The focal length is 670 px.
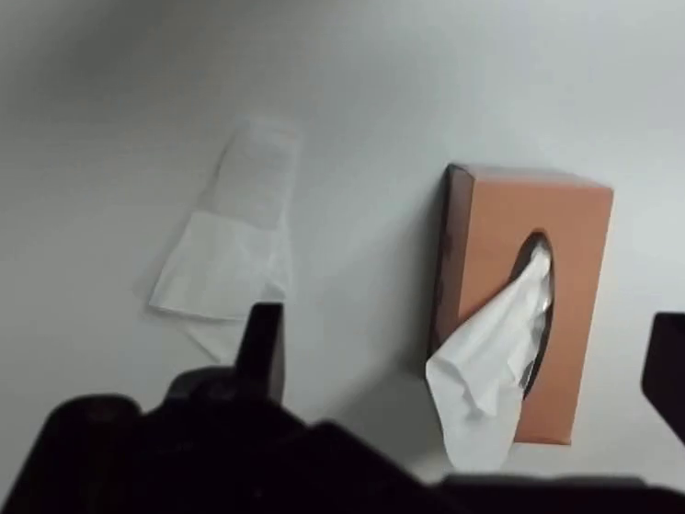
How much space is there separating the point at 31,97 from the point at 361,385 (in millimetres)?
433

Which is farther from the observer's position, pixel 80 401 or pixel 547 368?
pixel 547 368

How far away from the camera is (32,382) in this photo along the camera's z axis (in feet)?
2.33

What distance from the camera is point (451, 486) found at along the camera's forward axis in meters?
0.10

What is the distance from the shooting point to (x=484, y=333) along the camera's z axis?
1.608 feet

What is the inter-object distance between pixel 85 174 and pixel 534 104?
43.8 cm

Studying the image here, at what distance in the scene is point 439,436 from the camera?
73.1cm

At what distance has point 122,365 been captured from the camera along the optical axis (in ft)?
2.32

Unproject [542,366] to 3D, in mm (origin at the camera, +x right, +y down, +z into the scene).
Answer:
(172, 94, 579)

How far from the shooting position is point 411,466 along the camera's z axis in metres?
0.74

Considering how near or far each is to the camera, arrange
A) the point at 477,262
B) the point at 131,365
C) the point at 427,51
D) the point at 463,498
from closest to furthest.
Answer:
1. the point at 463,498
2. the point at 477,262
3. the point at 427,51
4. the point at 131,365

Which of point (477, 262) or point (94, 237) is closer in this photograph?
point (477, 262)

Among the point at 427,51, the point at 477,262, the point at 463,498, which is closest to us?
the point at 463,498

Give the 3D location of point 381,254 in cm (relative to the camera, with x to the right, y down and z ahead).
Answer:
(3.9, -0.3, 67.9)

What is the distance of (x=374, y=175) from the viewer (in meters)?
0.66

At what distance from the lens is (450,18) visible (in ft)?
2.05

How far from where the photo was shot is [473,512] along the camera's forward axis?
8.5 cm

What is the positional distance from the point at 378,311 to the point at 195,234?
0.658ft

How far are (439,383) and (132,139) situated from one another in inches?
15.08

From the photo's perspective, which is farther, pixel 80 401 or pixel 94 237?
pixel 94 237

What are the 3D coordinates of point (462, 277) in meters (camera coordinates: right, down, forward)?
(0.100, 0.017, 0.560)

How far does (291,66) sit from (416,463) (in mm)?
439

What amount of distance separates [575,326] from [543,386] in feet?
0.19
